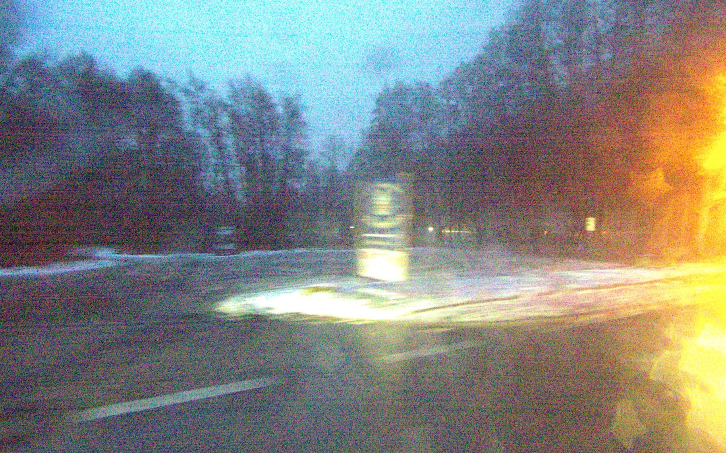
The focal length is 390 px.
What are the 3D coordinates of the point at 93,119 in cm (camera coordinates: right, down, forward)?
(-2575, -989, 3763)

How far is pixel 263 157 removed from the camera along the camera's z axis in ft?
128

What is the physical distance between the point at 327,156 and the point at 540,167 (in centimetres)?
2830

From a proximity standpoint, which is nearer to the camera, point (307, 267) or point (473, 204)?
point (307, 267)

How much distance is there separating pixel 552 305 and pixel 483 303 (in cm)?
130

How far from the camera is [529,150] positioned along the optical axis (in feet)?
101

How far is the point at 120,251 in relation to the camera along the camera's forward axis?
94.7ft

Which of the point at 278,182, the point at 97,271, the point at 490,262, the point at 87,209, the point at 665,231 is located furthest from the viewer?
the point at 278,182

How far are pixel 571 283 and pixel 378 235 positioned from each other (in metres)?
5.07

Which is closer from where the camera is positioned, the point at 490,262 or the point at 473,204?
the point at 490,262

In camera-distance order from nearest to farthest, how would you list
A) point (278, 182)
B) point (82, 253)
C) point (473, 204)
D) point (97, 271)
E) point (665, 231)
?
1. point (97, 271)
2. point (82, 253)
3. point (665, 231)
4. point (278, 182)
5. point (473, 204)

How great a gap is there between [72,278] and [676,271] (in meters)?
19.0

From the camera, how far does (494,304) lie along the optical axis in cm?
745

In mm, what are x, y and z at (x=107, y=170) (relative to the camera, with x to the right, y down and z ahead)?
(-25167, -5316, 38642)

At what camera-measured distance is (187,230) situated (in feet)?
135

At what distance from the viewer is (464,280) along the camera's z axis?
11214 mm

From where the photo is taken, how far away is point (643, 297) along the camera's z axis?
837 cm

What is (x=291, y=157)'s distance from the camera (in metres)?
44.6

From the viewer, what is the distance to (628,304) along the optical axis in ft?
25.7

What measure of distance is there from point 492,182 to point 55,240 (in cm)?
3124

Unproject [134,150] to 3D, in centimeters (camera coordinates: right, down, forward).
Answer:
(-2123, -677, 3650)

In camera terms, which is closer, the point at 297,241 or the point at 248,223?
the point at 248,223

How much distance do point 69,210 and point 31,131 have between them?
813 inches
